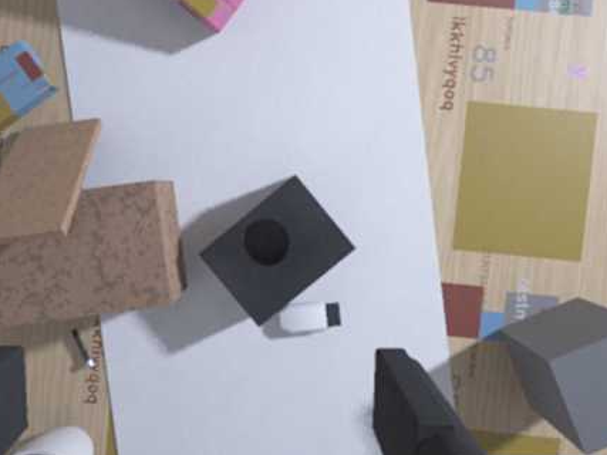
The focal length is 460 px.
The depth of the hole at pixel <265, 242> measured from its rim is 0.020 metres.
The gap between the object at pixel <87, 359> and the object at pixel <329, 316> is 0.117 metres.
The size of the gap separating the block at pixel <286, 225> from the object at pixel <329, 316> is 0.006 metres.
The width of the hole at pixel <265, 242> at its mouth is 0.027 metres.
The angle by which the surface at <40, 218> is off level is 48°.
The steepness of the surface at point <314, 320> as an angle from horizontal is 1°.
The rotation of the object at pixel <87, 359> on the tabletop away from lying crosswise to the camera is 66°.
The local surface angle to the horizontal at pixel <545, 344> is 90°.
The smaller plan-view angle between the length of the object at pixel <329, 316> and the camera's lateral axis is 6°.
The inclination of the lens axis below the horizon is 84°.
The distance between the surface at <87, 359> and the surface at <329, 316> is 0.151 metres.
